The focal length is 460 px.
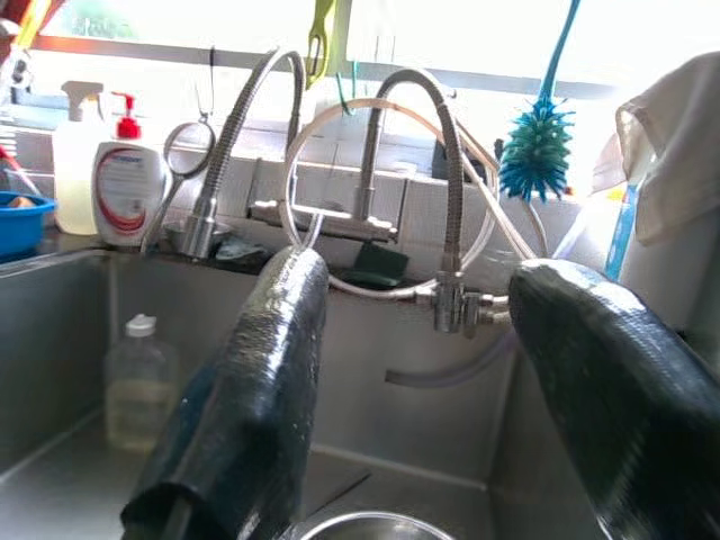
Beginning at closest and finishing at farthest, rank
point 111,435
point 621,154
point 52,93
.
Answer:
point 621,154
point 111,435
point 52,93

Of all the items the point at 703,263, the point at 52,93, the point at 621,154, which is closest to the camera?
the point at 703,263

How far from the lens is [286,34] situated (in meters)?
0.596

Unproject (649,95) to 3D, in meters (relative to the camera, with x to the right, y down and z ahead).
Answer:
(0.248, -0.144, 0.383)

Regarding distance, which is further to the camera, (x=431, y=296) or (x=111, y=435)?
(x=111, y=435)

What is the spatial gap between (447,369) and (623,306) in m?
0.473

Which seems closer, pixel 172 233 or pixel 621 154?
pixel 621 154

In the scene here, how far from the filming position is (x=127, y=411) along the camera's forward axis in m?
0.533

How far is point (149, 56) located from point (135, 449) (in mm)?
508

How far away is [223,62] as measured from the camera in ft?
1.934

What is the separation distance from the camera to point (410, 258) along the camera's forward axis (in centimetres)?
56.5

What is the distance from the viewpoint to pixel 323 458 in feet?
1.866

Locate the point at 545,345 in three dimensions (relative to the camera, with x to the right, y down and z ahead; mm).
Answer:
(35, 15, 84)

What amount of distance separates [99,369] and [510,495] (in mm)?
521

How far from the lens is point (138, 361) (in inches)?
20.64

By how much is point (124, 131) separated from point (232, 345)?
60.2 cm

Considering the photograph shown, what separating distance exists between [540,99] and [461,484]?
441 mm

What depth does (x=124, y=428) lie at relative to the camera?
53.7 centimetres

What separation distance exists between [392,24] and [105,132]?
39.2 cm

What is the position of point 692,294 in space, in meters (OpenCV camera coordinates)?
(0.281, 0.026, 0.378)

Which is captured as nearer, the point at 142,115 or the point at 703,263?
the point at 703,263

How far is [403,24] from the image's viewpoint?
566 mm

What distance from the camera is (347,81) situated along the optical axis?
56.5cm
